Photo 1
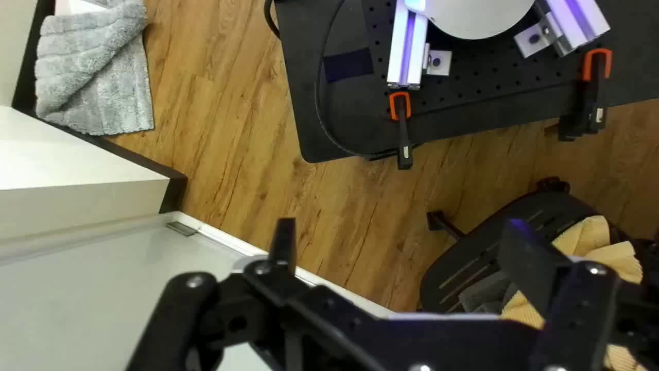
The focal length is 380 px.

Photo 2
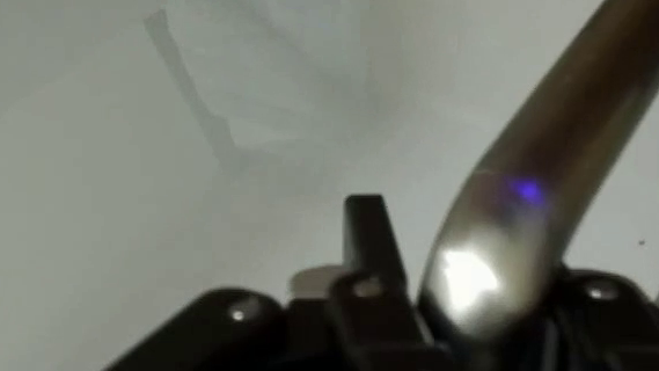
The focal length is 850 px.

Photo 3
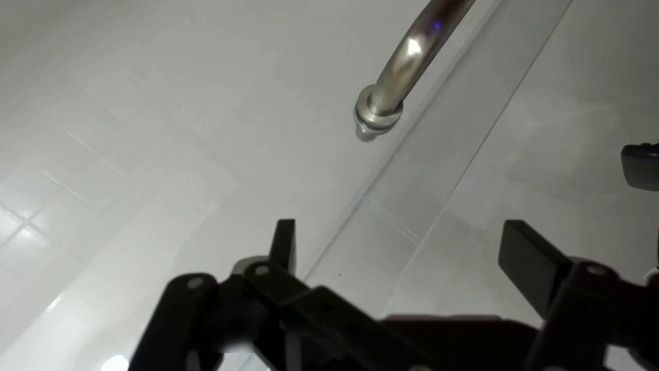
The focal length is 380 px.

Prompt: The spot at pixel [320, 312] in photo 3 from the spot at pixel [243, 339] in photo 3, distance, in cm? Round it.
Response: 4 centimetres

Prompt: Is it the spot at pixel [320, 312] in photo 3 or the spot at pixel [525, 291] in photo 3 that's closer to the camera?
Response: the spot at pixel [320, 312] in photo 3

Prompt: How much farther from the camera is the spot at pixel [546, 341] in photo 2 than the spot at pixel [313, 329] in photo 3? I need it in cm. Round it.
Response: 6 centimetres

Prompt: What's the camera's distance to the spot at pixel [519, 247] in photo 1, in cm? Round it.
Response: 15 centimetres

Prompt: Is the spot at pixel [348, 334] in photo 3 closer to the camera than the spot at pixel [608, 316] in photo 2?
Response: yes

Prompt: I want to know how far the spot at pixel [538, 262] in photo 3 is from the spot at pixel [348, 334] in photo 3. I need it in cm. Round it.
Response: 9 centimetres

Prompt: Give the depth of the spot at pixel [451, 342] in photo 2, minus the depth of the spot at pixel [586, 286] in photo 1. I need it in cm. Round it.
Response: 3 centimetres

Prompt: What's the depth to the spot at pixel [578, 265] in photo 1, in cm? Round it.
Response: 12 centimetres

